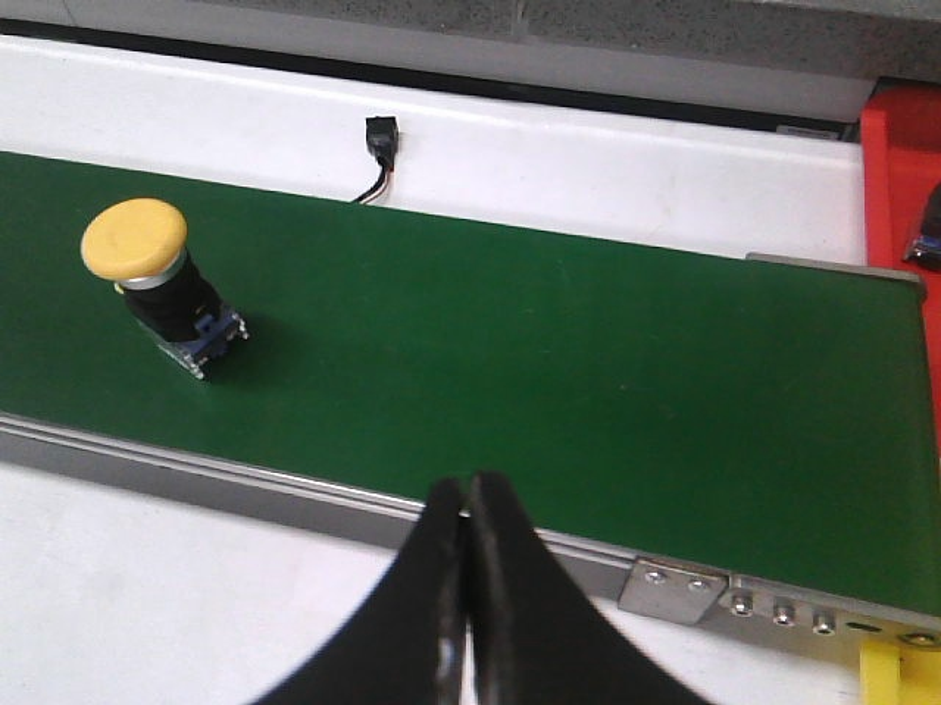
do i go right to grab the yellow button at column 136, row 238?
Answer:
no
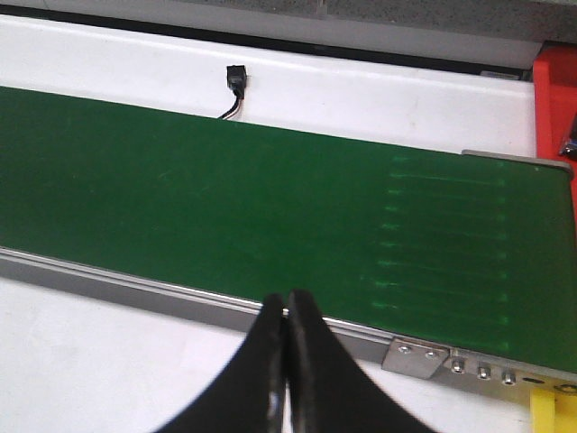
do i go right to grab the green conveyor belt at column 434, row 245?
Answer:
yes
